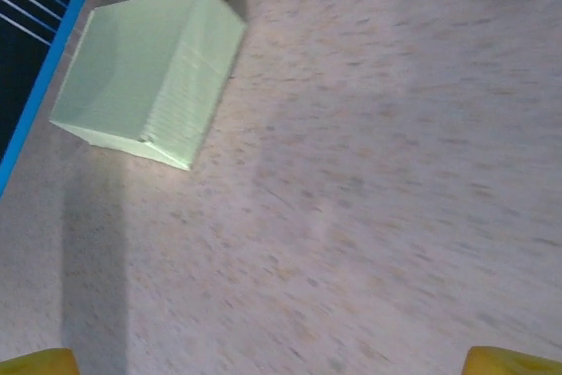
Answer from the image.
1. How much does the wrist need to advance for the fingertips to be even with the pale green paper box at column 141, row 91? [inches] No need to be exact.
7 inches
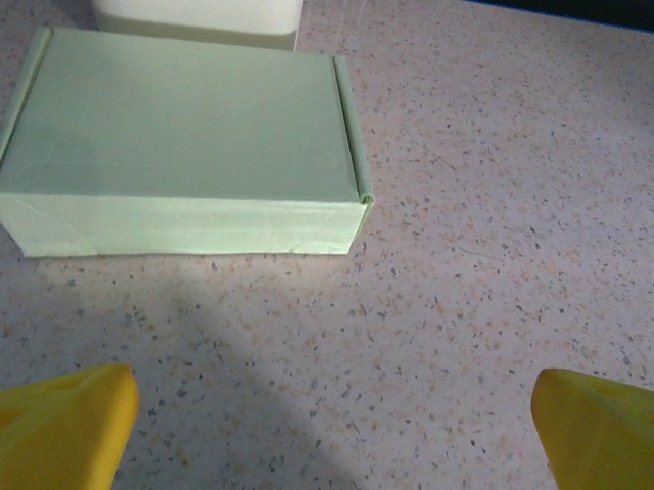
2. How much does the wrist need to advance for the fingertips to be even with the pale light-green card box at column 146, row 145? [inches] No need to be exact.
4 inches
